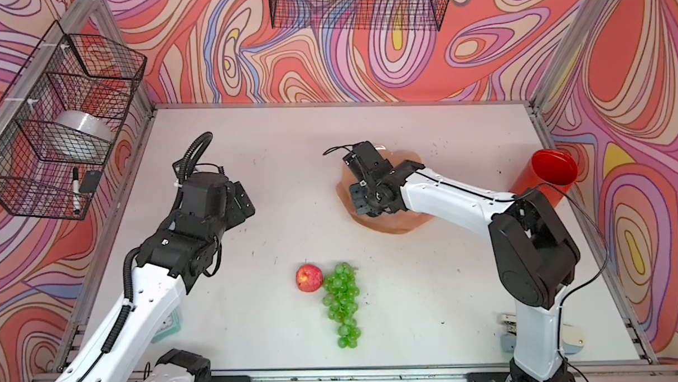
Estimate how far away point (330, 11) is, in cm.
105.8
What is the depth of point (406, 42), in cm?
113.1
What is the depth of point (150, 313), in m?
0.478
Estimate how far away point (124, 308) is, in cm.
47.3
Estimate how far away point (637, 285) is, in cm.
89.2
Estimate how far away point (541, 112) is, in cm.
129.0
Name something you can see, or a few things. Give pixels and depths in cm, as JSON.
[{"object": "green grape bunch", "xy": [340, 286], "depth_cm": 82.5}, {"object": "silver tape roll", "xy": [76, 136], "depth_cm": 71.2}]
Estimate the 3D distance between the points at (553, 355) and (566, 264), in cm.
18.5
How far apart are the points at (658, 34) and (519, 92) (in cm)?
45.8
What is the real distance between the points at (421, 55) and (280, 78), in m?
0.413
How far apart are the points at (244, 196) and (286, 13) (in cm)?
55.0
